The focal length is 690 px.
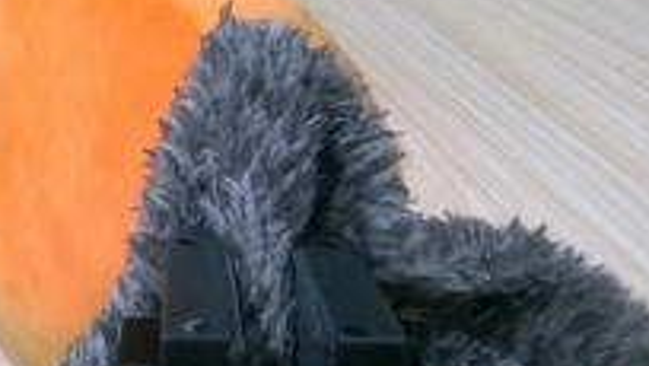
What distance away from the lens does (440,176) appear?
0.278m

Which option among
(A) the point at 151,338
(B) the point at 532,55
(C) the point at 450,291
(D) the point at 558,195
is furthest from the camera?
(B) the point at 532,55

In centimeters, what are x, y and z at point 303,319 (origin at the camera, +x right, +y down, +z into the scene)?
(-0.3, 1.7, 8.7)

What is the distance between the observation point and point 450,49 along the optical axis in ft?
1.110

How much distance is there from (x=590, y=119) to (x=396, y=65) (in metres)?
0.084

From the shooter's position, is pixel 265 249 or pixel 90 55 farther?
pixel 90 55

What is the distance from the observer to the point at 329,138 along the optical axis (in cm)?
11.4

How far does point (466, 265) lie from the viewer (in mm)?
105

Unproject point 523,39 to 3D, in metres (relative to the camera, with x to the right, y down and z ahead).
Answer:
(0.086, -0.064, 0.339)

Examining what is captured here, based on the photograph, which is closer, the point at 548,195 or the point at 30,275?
the point at 30,275

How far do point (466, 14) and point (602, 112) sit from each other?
9.1cm

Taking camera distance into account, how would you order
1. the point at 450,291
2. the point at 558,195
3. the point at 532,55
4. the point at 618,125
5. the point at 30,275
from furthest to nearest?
the point at 532,55 → the point at 618,125 → the point at 558,195 → the point at 30,275 → the point at 450,291

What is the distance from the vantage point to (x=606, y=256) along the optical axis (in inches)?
9.70

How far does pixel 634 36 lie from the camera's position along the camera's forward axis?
33.5cm

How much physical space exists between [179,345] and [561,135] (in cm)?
24.7

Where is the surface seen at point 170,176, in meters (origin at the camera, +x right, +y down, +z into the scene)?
(-0.024, -0.001, 0.105)

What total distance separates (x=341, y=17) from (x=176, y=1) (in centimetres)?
23.3

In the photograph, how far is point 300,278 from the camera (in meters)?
0.091

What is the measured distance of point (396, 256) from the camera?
0.106 m

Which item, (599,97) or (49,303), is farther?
(599,97)

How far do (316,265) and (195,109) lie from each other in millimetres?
35

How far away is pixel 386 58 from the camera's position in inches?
13.27

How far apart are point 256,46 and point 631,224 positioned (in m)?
0.186
